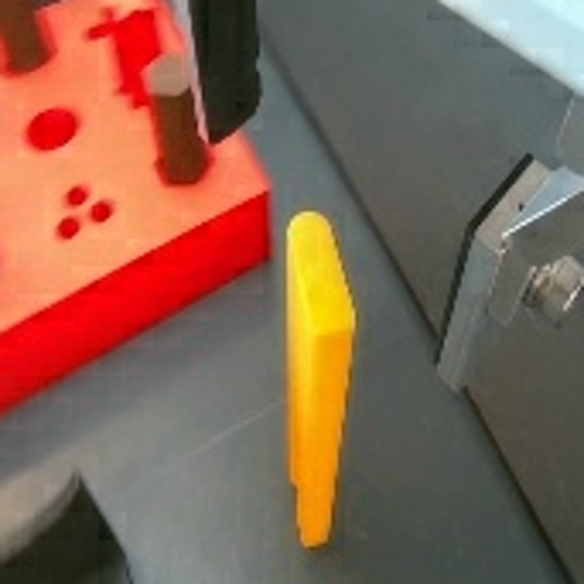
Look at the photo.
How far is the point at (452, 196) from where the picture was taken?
34.1 centimetres
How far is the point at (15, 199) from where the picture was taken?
33.6 centimetres
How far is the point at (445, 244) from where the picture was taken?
34.0 centimetres
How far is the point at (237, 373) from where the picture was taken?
33.4 centimetres
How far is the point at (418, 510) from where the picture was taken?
29.1 centimetres
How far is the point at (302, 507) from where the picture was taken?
25.3 centimetres
